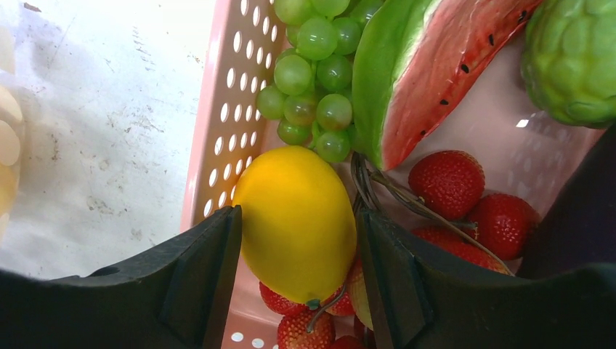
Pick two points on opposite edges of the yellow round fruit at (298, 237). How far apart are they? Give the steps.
Actual size ≈ 7.6 cm
Edges: (281, 147), (311, 303)
Size in the image = √((311 − 281)² + (303 − 147)²) = 159 px
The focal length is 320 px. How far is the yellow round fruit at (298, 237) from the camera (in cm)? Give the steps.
Depth = focal length × actual size / size in the image = 320 × 7.6 / 159 = 15.3 cm
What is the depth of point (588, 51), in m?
0.117
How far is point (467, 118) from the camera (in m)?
0.187
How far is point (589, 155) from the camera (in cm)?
12.2
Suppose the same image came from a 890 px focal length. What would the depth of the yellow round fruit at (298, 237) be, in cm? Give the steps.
Depth = focal length × actual size / size in the image = 890 × 7.6 / 159 = 42.5 cm
